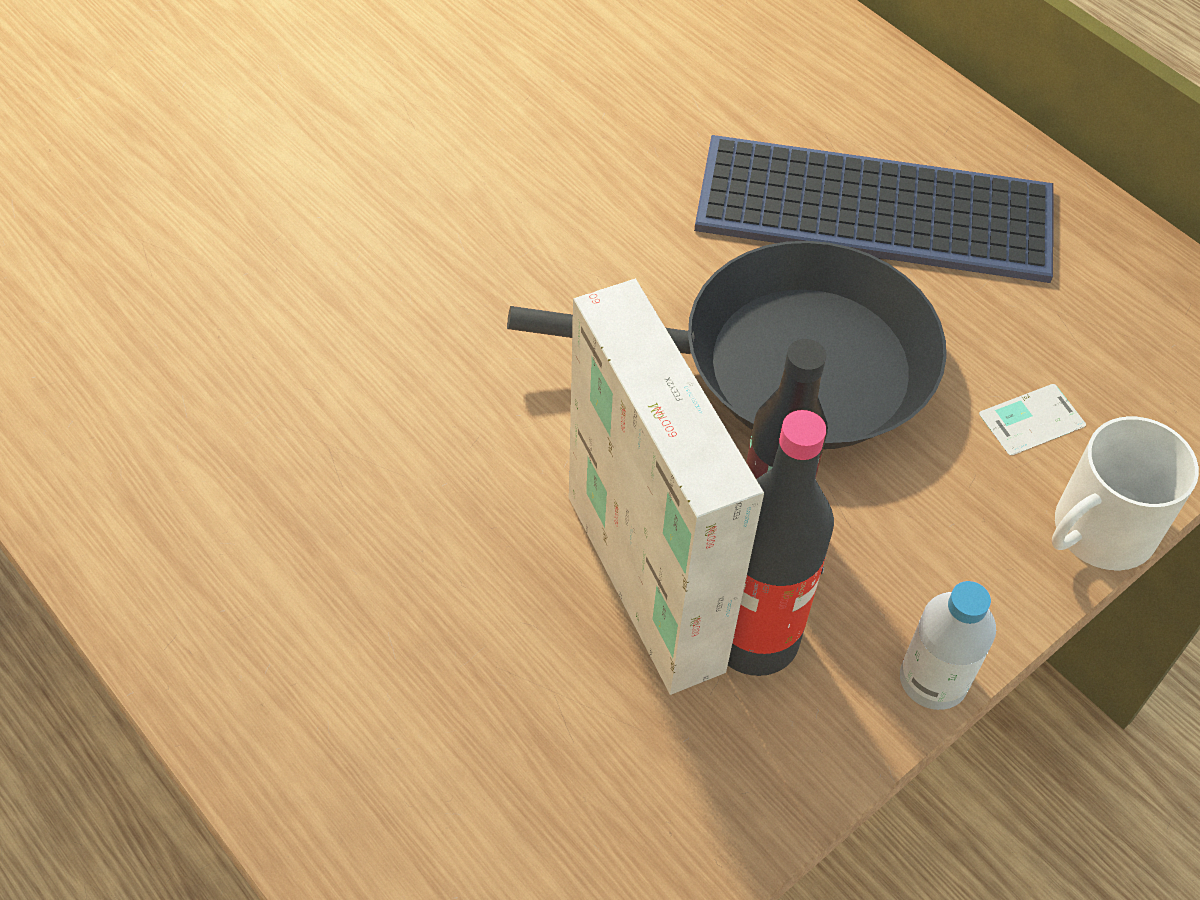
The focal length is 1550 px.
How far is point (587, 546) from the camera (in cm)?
135.1
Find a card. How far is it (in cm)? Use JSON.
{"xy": [1032, 419], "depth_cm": 144.3}
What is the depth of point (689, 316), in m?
1.44
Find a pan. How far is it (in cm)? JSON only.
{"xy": [821, 305], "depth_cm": 151.0}
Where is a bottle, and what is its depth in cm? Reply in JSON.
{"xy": [784, 552], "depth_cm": 112.7}
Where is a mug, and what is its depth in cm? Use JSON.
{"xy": [1137, 475], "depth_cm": 137.5}
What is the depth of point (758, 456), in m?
1.27
